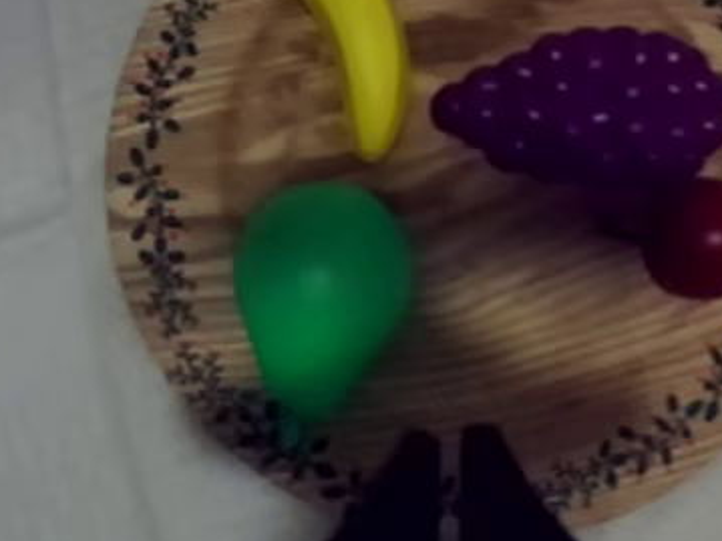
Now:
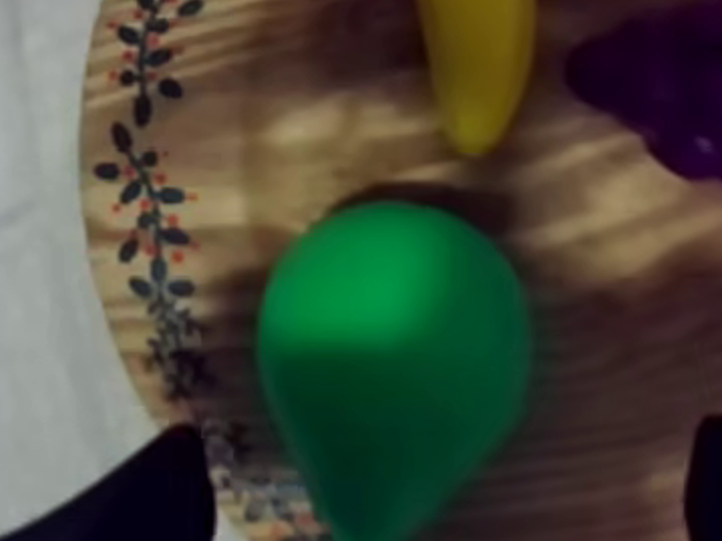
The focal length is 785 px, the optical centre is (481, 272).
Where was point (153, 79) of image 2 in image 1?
[160, 118]
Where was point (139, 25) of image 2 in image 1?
[150, 83]
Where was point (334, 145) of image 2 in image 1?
[281, 164]
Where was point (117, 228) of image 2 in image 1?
[131, 216]
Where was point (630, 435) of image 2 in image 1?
[487, 353]
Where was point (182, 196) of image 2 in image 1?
[178, 194]
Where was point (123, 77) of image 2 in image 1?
[139, 117]
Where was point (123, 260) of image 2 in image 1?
[135, 238]
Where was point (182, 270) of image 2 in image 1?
[176, 245]
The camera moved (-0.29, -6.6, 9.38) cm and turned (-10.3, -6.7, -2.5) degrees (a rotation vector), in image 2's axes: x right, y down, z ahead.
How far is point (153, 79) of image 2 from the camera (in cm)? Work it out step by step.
Match in image 1: (160, 118)
Lens distortion: too large to triangulate
Depth ≈ 19.2 cm
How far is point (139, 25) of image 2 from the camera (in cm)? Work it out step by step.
Match in image 1: (150, 83)
Lens distortion: too large to triangulate
Depth ≈ 19.0 cm
